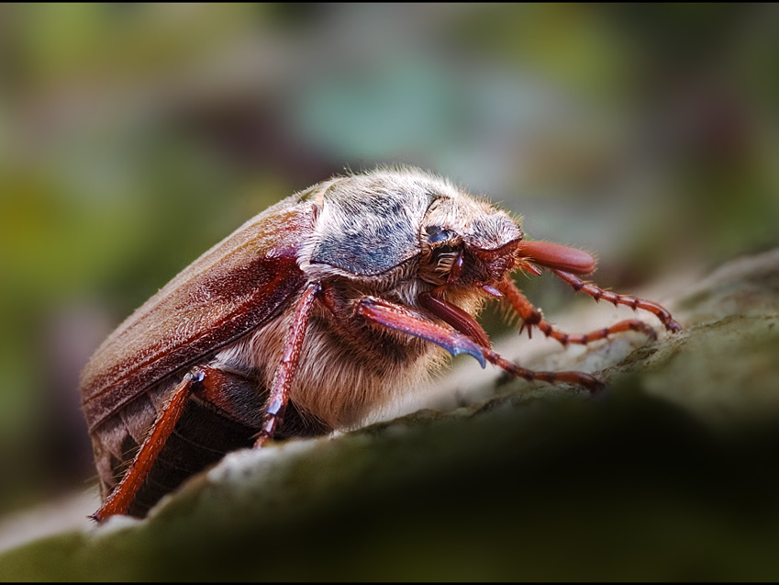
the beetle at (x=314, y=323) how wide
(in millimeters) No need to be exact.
12
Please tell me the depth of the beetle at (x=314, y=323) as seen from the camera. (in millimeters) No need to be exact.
53
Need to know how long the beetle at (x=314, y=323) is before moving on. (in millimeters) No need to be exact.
26
